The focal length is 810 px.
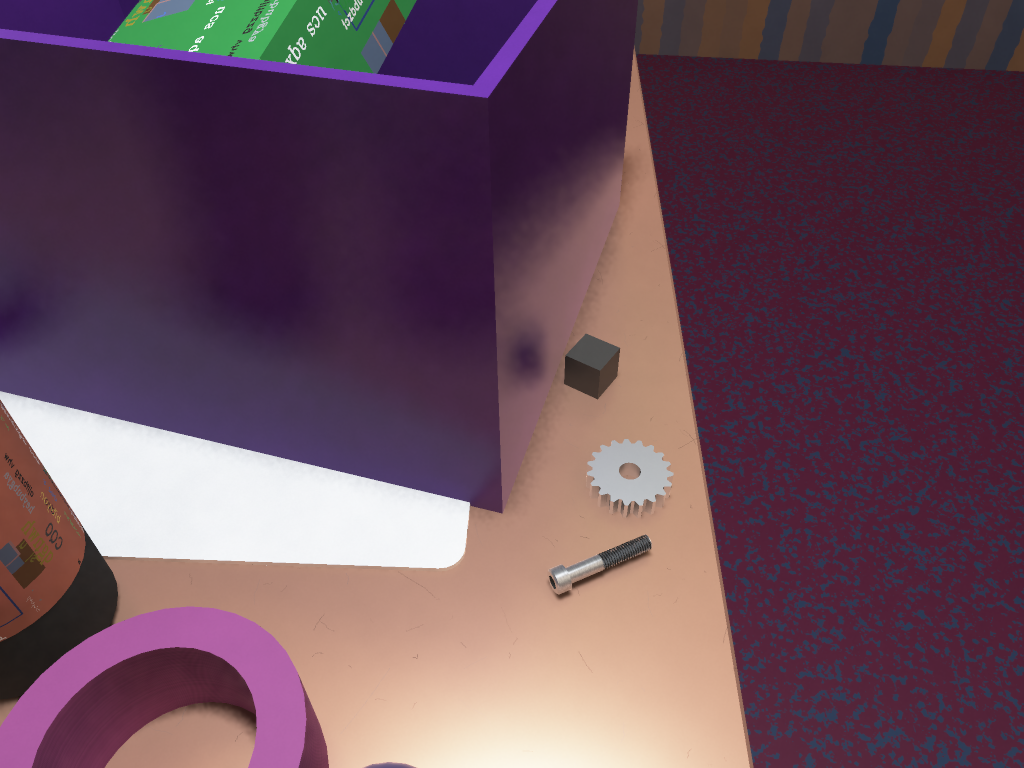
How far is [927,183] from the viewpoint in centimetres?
204.8

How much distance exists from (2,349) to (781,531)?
1.145 metres

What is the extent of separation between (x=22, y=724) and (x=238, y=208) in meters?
0.205

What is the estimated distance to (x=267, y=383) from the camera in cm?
39.5

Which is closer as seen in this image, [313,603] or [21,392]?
[313,603]

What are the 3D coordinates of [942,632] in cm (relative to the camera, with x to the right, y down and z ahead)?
(62.4, 36.0, 117.4)

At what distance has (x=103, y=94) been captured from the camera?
0.302 m

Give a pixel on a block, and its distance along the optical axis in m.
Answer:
(591, 366), 0.455 m

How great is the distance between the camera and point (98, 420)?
0.458 metres

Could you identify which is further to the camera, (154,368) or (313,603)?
(154,368)

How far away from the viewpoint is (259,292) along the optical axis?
35.1 cm

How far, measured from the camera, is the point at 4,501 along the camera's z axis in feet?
0.965

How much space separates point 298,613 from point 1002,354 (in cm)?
162.6

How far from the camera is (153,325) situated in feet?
1.278

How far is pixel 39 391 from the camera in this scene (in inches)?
18.24

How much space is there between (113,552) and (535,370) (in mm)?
227

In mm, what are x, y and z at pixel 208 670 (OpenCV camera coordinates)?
(-121, 114, 322)

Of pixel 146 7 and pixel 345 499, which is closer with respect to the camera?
pixel 345 499
